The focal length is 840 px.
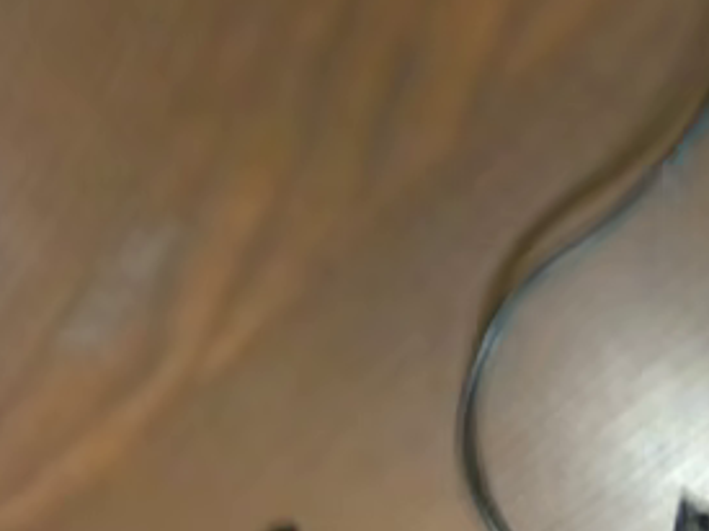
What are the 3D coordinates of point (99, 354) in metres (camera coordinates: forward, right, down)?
(0.331, -0.095, 0.034)

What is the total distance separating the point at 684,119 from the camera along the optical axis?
8.29 inches

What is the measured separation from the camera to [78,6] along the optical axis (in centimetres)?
27.6

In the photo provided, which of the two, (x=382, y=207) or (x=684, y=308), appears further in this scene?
(x=382, y=207)

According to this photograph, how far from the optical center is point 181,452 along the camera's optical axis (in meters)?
0.333

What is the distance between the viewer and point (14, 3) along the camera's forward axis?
286 mm

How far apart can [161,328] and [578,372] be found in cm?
15.2

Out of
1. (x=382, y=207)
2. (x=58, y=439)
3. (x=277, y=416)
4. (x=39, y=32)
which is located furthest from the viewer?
(x=58, y=439)

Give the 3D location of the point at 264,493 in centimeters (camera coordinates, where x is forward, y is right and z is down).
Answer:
(32.4, -3.3, 8.7)

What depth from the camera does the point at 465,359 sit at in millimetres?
265

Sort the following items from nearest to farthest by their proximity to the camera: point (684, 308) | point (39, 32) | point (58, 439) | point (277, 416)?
point (684, 308)
point (39, 32)
point (277, 416)
point (58, 439)

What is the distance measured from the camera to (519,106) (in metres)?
0.228

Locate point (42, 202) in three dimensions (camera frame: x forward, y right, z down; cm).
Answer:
(31.3, -10.8, -2.2)

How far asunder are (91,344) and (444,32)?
18.4 centimetres

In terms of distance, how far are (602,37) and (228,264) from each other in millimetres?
143

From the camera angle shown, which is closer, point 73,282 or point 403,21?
point 403,21

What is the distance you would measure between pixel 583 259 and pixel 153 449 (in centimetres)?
19.2

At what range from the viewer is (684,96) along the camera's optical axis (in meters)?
0.208

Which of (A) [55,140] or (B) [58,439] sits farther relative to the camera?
(B) [58,439]

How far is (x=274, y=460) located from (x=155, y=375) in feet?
0.178

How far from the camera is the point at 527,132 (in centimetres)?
22.9

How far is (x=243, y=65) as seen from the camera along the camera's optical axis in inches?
10.21

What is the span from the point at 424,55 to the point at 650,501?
155 mm
